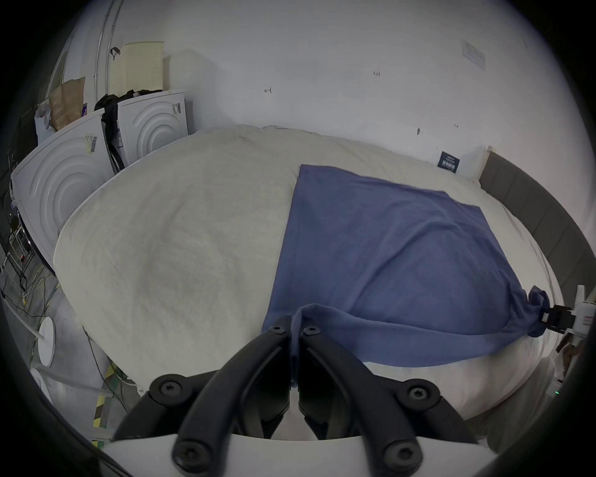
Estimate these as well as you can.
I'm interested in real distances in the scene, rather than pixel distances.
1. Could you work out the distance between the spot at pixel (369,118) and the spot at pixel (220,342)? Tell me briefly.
Close to 47.3 in.
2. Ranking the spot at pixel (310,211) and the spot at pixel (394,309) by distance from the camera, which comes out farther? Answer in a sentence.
The spot at pixel (310,211) is the farther one.
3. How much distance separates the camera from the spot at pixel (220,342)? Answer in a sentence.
It's 5.7 in away.
